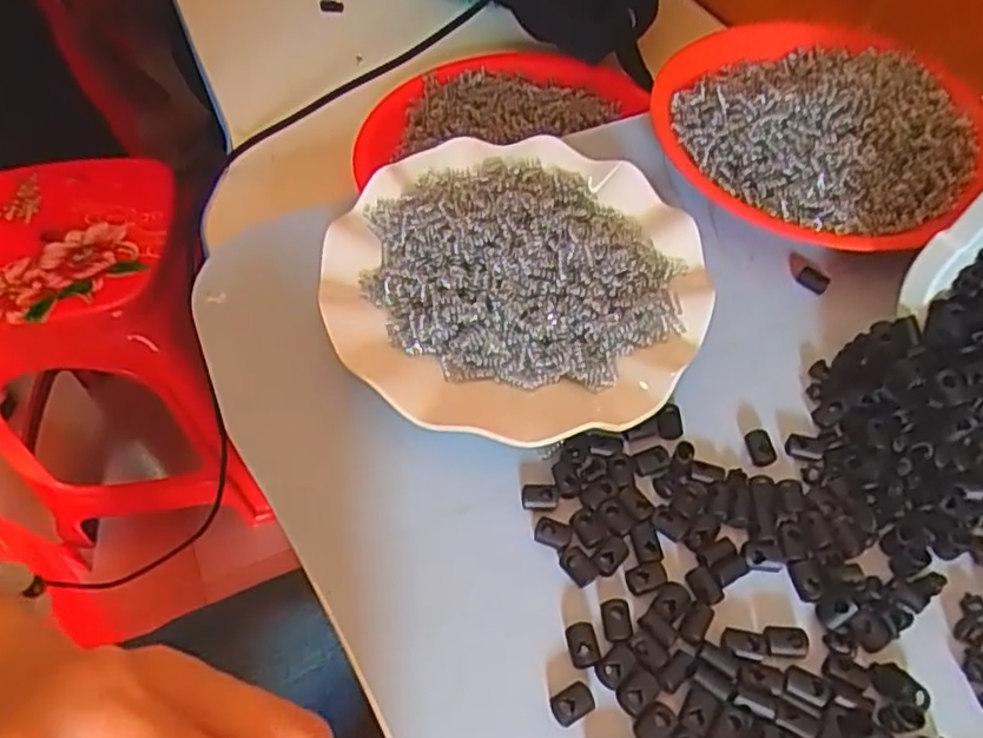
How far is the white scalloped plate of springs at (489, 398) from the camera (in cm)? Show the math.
Endpoints: (317, 296), (714, 296)
Physical span ≈ 19.3 cm
Span in the image = 714 − 317 = 397 px
Focal length ≈ 720 px
Distance = focal length × physical span / span in the image = 720 × 19.3 / 397 = 35.0 cm
